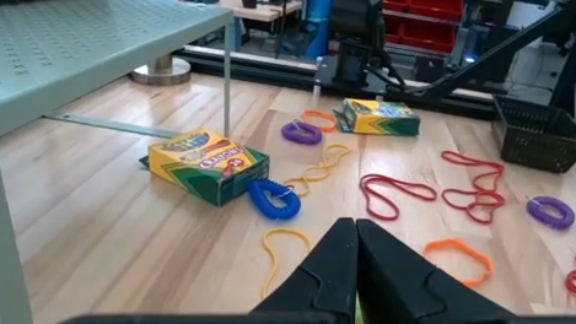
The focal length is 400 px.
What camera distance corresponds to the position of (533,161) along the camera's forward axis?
502 mm

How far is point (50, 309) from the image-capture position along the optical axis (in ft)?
0.84

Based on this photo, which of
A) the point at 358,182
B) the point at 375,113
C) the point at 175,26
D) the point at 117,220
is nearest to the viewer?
the point at 175,26

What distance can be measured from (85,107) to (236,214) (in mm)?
301

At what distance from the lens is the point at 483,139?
58.2 centimetres

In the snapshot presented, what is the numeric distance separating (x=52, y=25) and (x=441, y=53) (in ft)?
12.58

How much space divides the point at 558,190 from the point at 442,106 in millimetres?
255

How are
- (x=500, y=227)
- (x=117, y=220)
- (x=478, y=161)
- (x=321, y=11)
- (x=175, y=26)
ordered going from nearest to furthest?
(x=175, y=26)
(x=117, y=220)
(x=500, y=227)
(x=478, y=161)
(x=321, y=11)

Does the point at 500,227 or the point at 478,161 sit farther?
the point at 478,161

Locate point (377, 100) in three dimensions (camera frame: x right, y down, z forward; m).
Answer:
(0.150, -0.103, 0.656)

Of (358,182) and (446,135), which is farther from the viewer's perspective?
(446,135)

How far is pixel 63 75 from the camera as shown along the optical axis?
0.19 meters

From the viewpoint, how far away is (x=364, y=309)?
0.297ft

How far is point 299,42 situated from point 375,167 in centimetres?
197.7

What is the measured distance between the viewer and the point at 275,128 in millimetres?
538

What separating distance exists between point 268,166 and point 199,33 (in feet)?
0.46

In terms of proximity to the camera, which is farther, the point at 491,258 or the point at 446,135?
the point at 446,135

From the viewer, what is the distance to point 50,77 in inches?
7.25

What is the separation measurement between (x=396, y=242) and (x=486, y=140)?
1.863 feet

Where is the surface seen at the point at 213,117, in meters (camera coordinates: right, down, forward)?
(-0.100, -0.060, 0.551)

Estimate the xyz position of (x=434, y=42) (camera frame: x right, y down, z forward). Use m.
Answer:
(1.361, -1.113, 3.619)

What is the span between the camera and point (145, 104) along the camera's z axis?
566 mm

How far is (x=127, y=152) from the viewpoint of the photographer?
442 millimetres
